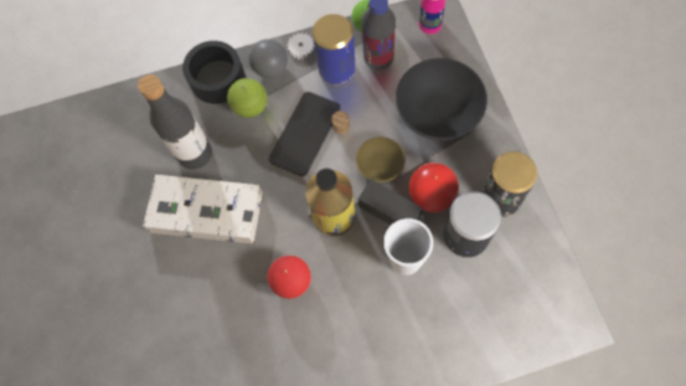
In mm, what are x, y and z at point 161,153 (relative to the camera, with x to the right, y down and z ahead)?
(-304, -68, 1114)

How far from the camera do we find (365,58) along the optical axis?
44.88 inches

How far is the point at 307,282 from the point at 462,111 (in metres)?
0.397

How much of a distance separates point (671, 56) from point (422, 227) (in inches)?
64.04

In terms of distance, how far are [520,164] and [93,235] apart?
683 mm

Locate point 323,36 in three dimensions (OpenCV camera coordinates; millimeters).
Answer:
(-30, -248, 1033)

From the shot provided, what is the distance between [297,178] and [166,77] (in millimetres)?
305

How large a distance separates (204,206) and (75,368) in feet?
1.005

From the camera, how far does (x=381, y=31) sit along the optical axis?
1042mm

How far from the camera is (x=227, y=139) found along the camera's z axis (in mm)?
1116

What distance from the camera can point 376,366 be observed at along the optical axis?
38.30 inches

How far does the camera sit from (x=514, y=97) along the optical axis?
2108 millimetres

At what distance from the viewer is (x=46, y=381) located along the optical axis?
99.3cm

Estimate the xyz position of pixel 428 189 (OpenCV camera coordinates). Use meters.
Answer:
(0.133, -0.006, 0.993)

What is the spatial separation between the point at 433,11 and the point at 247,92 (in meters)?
0.345

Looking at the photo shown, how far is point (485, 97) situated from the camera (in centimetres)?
106.1

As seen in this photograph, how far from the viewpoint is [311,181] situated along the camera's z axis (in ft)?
3.078

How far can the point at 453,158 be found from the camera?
1.083 meters
